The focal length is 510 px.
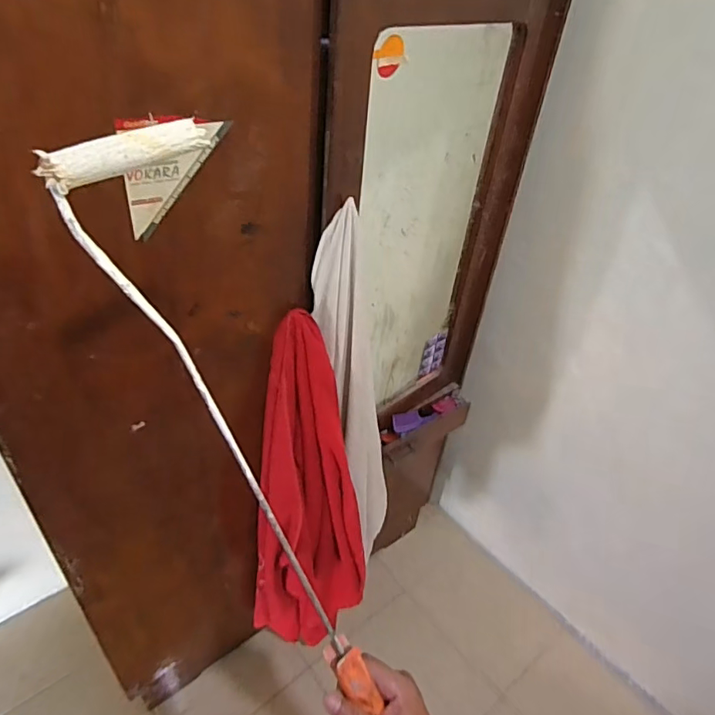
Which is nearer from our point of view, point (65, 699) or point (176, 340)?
point (176, 340)

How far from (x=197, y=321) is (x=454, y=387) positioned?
2.749ft

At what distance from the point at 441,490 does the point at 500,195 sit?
1.118 metres

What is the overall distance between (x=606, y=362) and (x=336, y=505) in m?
0.736

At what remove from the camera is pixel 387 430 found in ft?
4.202

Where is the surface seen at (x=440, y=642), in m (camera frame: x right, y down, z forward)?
(0.270, 0.929, 1.638)

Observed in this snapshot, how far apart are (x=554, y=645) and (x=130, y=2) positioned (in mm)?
1906

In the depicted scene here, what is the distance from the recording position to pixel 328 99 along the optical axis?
2.288 feet

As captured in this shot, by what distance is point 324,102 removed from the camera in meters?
0.699

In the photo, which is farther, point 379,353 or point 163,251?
point 379,353

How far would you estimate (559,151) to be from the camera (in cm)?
114.0

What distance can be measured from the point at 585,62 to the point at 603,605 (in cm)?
145.4

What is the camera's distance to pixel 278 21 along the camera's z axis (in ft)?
2.027

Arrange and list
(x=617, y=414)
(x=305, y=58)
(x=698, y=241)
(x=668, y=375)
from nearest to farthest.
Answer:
(x=305, y=58) → (x=698, y=241) → (x=668, y=375) → (x=617, y=414)

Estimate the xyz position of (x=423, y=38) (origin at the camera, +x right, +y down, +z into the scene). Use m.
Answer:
(0.095, -0.461, 0.767)

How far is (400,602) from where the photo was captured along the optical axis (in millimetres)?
1725

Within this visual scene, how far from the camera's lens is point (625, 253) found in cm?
111.3

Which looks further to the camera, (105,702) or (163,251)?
(105,702)

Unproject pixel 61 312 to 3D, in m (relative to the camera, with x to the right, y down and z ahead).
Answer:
(-0.378, -0.056, 0.640)

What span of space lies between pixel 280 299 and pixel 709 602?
139.2cm

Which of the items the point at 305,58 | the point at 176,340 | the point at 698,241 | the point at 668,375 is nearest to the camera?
the point at 176,340

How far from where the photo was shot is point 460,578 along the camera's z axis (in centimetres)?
173.9

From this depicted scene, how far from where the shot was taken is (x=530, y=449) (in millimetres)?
1542
